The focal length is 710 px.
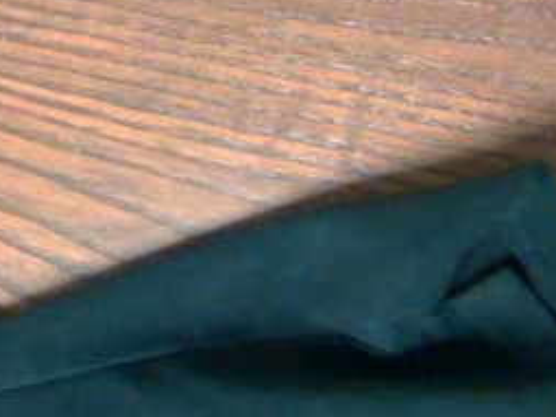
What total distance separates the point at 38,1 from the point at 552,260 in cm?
19.8

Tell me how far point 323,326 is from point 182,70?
0.325ft

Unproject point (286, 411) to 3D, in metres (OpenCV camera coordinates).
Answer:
(0.003, 0.066, 0.228)

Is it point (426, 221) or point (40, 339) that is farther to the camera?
point (40, 339)

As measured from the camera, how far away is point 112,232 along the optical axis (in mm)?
254

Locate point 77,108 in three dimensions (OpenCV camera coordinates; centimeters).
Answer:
(-7.3, -3.6, 25.7)

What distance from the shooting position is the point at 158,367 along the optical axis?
0.801ft

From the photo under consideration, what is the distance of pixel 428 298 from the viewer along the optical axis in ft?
0.719

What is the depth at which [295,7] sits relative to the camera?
23.3cm

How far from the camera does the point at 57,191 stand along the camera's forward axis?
26.0cm

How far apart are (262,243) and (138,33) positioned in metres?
0.086

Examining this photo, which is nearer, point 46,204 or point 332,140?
point 332,140

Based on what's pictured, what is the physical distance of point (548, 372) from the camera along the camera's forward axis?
20.9 centimetres

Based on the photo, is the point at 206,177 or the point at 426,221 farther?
the point at 206,177

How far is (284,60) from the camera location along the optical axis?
0.770 feet

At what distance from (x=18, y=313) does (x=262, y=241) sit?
0.334 feet

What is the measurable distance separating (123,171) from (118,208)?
0.013m

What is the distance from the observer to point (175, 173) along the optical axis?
0.247 m

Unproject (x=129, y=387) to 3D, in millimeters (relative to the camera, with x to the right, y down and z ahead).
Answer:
(-52, 63, 245)

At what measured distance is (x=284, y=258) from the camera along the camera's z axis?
0.231m

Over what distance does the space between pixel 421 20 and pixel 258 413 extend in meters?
0.135
